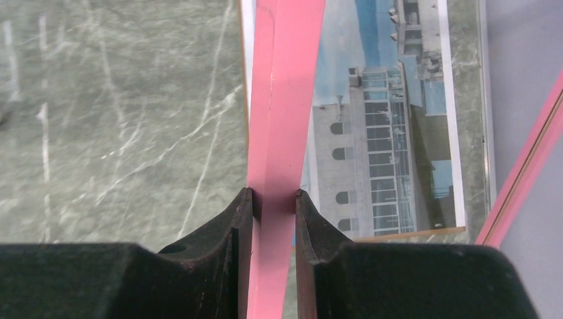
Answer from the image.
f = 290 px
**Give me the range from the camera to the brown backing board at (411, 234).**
Around 16 in.

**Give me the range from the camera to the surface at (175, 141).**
Around 15 in.

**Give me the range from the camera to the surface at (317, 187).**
Around 15 in.

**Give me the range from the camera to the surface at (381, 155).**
Around 16 in.

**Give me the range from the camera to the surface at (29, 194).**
Around 14 in.

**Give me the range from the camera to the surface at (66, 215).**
Around 14 in.

